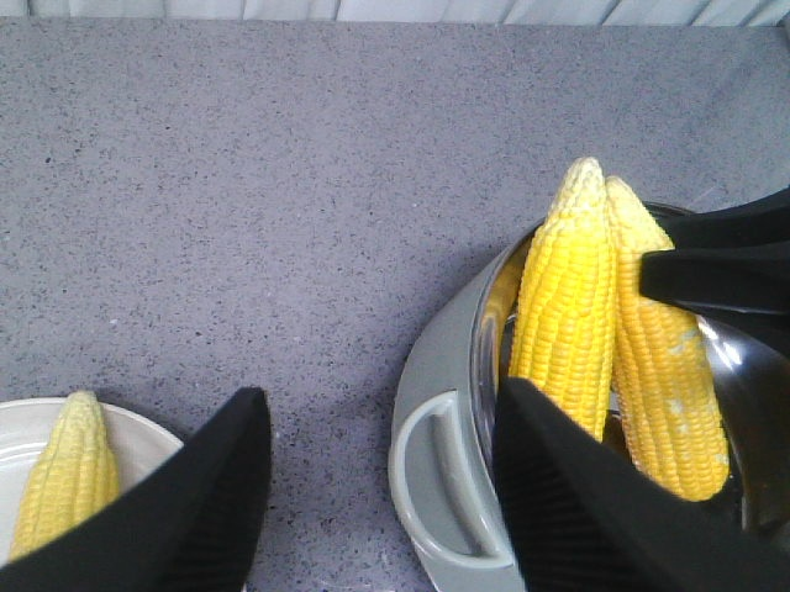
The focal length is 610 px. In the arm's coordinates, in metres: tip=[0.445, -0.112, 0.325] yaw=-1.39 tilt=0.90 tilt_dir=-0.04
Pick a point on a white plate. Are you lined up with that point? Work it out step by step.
White plate: at (141, 443)
Spot straight below the gripper: (245, 540)
Error right in the image: about -0.060 m
Error up in the image: about 0.045 m
Image right, in the arm's axes = (cos(yaw), sin(yaw)) = (cos(-1.39), sin(-1.39)) = (0.180, -0.984)
Image up, in the arm's axes = (-sin(yaw), cos(yaw)) = (0.984, 0.180)
Move = error right * image right + error up * image up = -0.060 * (0.180, -0.984) + 0.045 * (0.984, 0.180) = (0.033, 0.067) m
New position = tip + move = (0.445, -0.112) + (0.033, 0.067) = (0.478, -0.045) m
Distance to move = sqrt(0.033^2 + 0.067^2) = 0.075 m
Lined up (within 0.02 m)? 0.075 >= 0.02, so no
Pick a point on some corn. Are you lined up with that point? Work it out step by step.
Corn: at (72, 481)
Spot straight below the gripper: (245, 540)
Error right in the image: about -0.085 m
Error up in the image: about 0.020 m
Image right, in the arm's axes = (cos(yaw), sin(yaw)) = (cos(-1.39), sin(-1.39)) = (0.180, -0.984)
Image up, in the arm's axes = (-sin(yaw), cos(yaw)) = (0.984, 0.180)
Move = error right * image right + error up * image up = -0.085 * (0.180, -0.984) + 0.020 * (0.984, 0.180) = (0.004, 0.087) m
New position = tip + move = (0.445, -0.112) + (0.004, 0.087) = (0.449, -0.025) m
Distance to move = sqrt(0.004^2 + 0.087^2) = 0.087 m
Lined up (within 0.02 m)? 0.087 >= 0.02, so no
